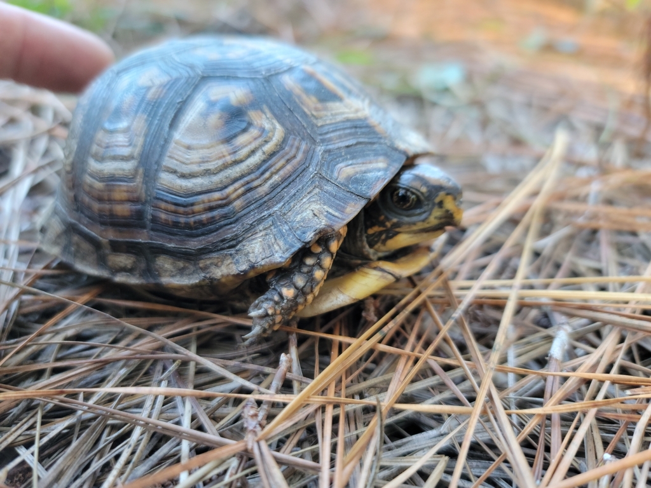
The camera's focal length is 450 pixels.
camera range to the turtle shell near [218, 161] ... 9.3 centimeters
